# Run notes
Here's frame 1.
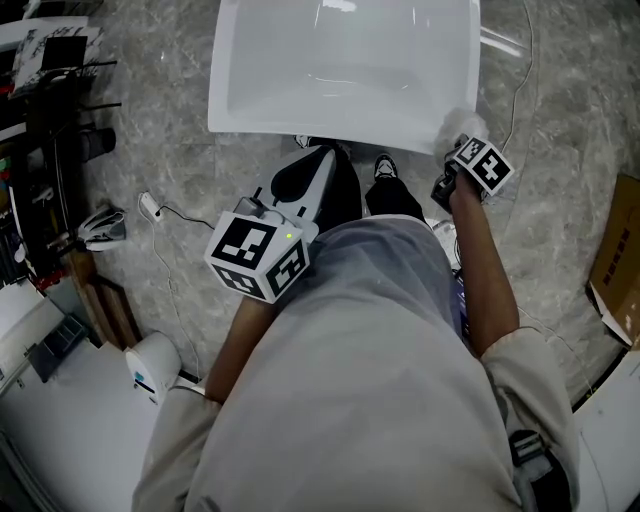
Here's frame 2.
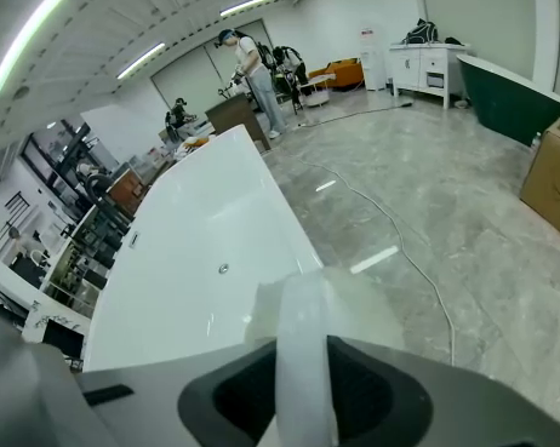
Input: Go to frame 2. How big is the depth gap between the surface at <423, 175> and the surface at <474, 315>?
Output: That's about 0.591 m.
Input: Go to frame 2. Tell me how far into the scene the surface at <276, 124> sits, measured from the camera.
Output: Depth: 2.506 m.
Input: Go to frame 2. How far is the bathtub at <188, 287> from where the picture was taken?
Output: Close to 0.864 m.
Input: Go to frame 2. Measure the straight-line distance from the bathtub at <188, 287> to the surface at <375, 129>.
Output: Looks like 2.117 m.
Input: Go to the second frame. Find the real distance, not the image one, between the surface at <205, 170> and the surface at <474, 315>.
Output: I get 1.677 m.
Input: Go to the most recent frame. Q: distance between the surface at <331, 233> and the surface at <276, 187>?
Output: Straight line: 0.662 m.
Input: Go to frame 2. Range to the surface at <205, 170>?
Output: Somewhere near 1.267 m.
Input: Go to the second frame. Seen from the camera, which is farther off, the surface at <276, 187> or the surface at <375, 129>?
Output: Looks like the surface at <375, 129>.
